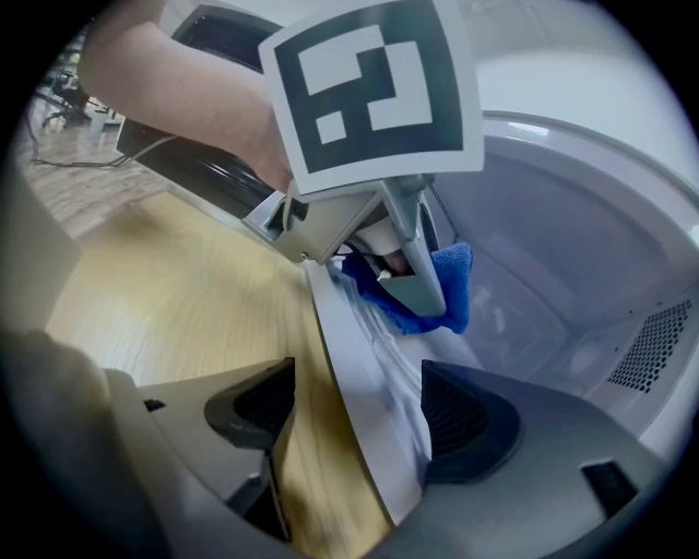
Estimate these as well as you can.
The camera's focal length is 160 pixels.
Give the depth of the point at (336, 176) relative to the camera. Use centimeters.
around 6.2 centimeters
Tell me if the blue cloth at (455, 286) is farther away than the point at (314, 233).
yes
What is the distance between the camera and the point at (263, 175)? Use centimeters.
around 8.9 centimeters
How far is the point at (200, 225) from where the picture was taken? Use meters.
around 0.144 meters
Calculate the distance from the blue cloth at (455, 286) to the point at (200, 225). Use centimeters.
around 26.9 centimeters
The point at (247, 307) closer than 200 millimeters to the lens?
yes
